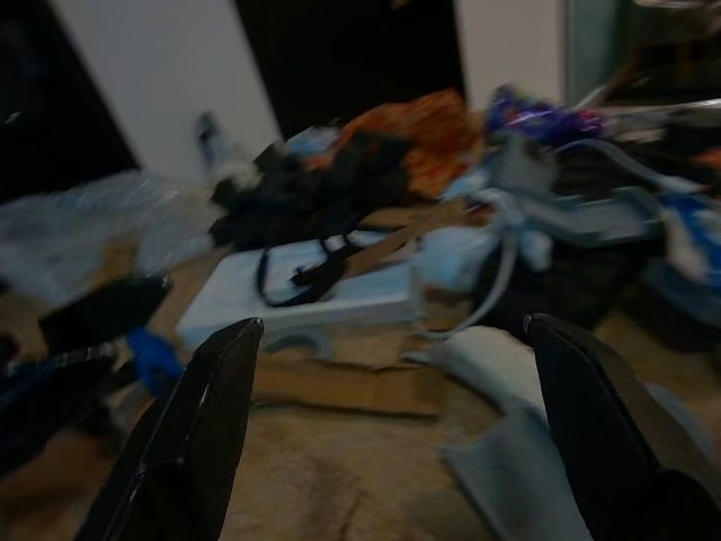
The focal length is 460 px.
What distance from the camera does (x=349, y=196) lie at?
388mm

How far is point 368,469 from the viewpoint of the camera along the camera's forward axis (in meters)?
0.209

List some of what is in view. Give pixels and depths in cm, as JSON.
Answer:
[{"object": "white box", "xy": [239, 295], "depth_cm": 33.3}]

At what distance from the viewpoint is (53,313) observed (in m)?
0.215

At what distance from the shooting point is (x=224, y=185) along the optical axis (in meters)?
0.418

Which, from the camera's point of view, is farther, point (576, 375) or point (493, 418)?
point (493, 418)

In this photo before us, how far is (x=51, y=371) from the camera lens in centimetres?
21.8

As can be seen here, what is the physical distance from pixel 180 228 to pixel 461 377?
0.328 meters

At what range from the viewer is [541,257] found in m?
0.230

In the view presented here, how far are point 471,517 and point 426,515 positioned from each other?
0.059 ft

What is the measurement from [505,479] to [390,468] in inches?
2.03

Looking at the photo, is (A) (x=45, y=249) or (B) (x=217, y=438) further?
(A) (x=45, y=249)

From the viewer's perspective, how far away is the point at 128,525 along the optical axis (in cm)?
6.2

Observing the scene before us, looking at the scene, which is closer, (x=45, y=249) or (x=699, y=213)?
(x=699, y=213)

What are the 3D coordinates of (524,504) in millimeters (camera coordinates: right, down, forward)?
(61, 89, 169)

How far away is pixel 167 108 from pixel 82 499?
83.1 centimetres

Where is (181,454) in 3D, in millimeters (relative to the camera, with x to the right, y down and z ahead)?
(-26, 28, 67)

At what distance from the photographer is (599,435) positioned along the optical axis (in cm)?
7.6
